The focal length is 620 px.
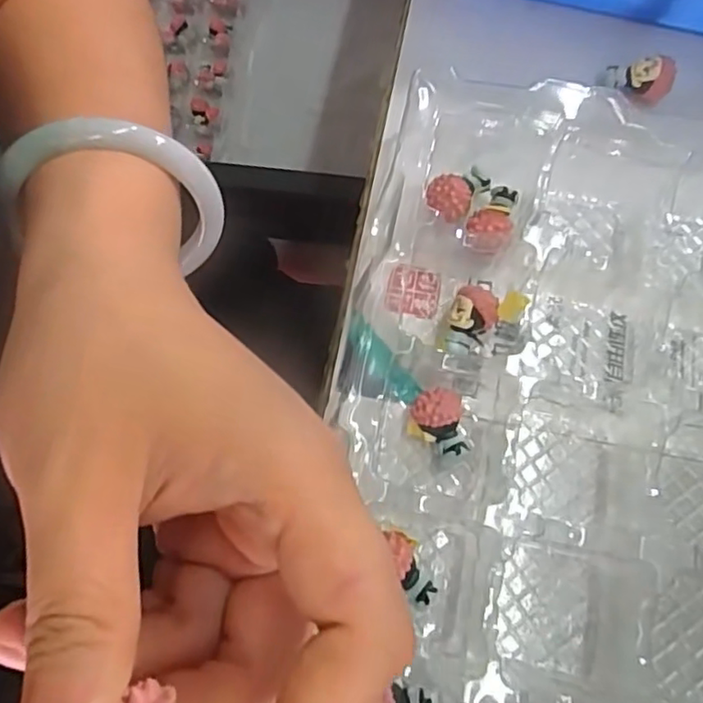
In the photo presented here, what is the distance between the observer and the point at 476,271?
0.886 feet

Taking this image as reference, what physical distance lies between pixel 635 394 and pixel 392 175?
0.138 m

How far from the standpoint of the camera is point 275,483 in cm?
11.2

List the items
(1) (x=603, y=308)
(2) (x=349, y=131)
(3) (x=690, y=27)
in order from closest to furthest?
1. (1) (x=603, y=308)
2. (3) (x=690, y=27)
3. (2) (x=349, y=131)

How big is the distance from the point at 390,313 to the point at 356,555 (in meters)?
0.172

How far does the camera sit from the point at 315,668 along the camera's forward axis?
101mm

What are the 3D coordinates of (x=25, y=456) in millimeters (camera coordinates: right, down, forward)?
(-58, 19, 110)

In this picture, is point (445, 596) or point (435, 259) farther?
point (435, 259)

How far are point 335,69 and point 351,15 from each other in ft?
0.195

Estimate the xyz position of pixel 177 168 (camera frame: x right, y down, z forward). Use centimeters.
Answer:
(-5.1, -5.3, 17.5)

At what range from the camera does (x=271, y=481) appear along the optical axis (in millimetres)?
112

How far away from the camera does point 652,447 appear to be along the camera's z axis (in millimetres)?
253

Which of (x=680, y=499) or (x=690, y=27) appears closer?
(x=680, y=499)

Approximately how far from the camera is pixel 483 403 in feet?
0.843

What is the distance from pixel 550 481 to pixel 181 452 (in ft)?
0.574

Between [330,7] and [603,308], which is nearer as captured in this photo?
[603,308]

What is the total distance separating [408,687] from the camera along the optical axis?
0.724 feet

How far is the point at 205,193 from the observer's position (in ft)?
0.602

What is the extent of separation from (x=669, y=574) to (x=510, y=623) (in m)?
0.062

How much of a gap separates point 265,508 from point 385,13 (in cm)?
67.2

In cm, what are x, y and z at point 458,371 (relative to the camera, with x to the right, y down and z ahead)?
(4.4, 0.8, 25.9)

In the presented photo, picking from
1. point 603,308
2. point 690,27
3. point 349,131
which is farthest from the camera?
point 349,131

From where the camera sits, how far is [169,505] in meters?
0.119
